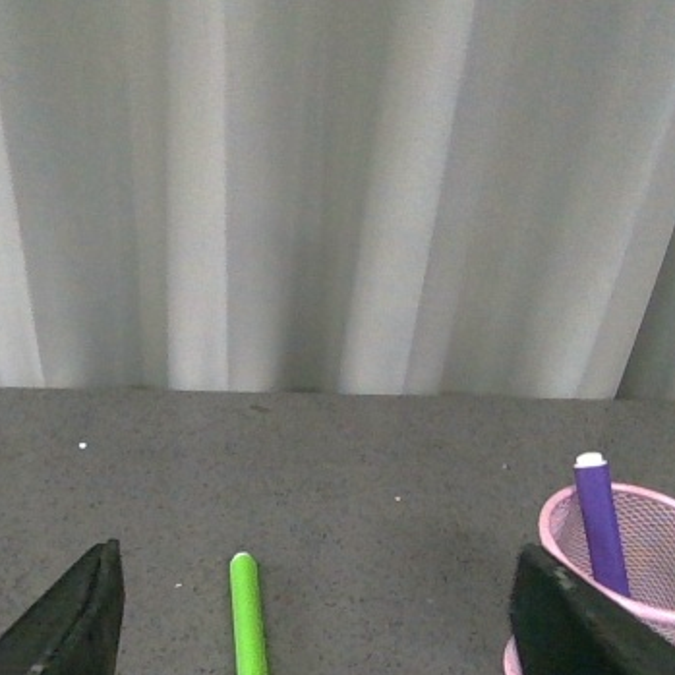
For the purple pen, what's the left/right correction for the gripper?
right: 0.163 m
